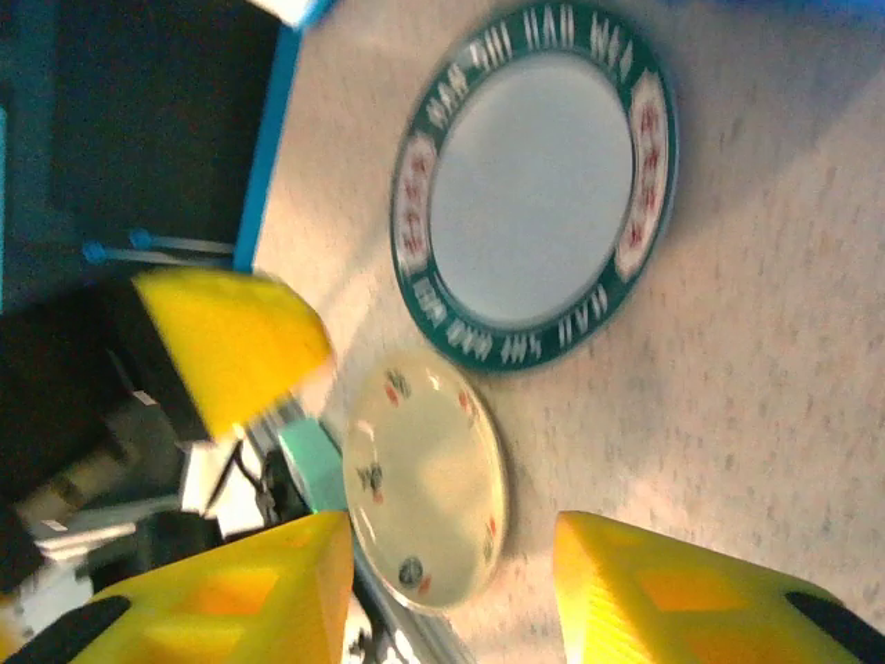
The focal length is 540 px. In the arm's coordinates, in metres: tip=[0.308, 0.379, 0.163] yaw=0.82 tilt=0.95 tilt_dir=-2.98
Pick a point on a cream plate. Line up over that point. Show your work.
Cream plate: pixel (425, 487)
Going straight down, the gripper lands at: (763, 446)
Offset right in the image ≈ -0.195 m
Offset up in the image ≈ -0.043 m
Image right, in the arm's axes = (cos(yaw), sin(yaw)) = (cos(0.82), sin(0.82)) = (0.682, 0.731)
Image up, in the arm's axes = (-sin(yaw), cos(yaw)) = (-0.731, 0.682)
Move = offset right × image right + offset up × image up = -0.195 × (0.682, 0.731) + (-0.043) × (-0.731, 0.682) = (-0.102, -0.172) m
New position = tip + move = (0.308, 0.379) + (-0.102, -0.172) = (0.206, 0.207) m
Length of the move = √((-0.102)² + (-0.172)²) = 0.200 m
Already lined up (within 0.02 m)? 0.200 ≥ 0.02, so no
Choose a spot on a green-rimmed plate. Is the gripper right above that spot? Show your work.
Green-rimmed plate: pixel (535, 176)
Going straight down, the gripper lands at: (763, 446)
Offset right in the image ≈ -0.094 m
Offset up in the image ≈ 0.124 m
Image right, in the arm's axes = (cos(yaw), sin(yaw)) = (cos(0.82), sin(0.82)) = (0.682, 0.731)
Image up, in the arm's axes = (-sin(yaw), cos(yaw)) = (-0.731, 0.682)
Move = offset right × image right + offset up × image up = -0.094 × (0.682, 0.731) + 0.124 × (-0.731, 0.682) = (-0.155, 0.016) m
New position = tip + move = (0.308, 0.379) + (-0.155, 0.016) = (0.153, 0.395) m
Length of the move = √((-0.155)² + 0.016²) = 0.156 m
Lined up (within 0.02 m)? 0.156 ≥ 0.02, so no
